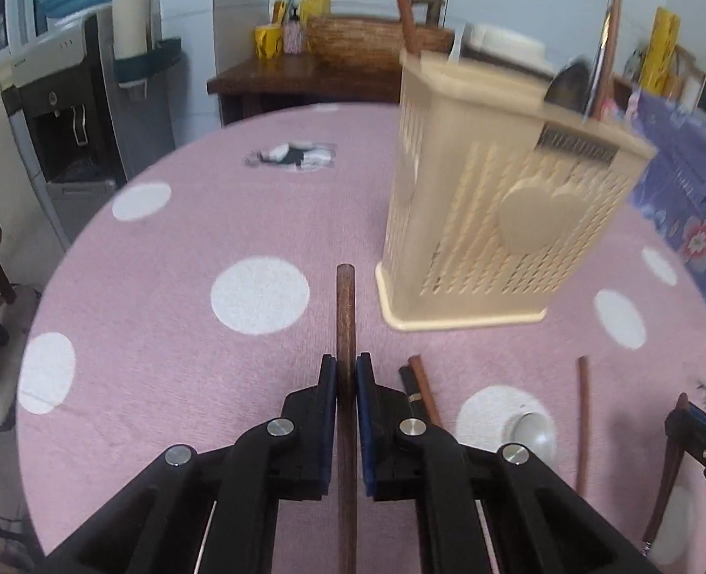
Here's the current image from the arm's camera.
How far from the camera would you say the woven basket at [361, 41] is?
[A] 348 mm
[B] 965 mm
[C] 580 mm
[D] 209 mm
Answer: C
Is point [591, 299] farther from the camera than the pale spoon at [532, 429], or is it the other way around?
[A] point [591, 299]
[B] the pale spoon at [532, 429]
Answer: A
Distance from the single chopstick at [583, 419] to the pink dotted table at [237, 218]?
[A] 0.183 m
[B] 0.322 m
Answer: B
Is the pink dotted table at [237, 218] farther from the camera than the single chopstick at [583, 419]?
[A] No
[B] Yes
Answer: B
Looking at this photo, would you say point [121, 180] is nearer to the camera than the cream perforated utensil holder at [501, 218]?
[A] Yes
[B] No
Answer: B
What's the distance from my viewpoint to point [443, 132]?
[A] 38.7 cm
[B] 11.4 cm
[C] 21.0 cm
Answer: B
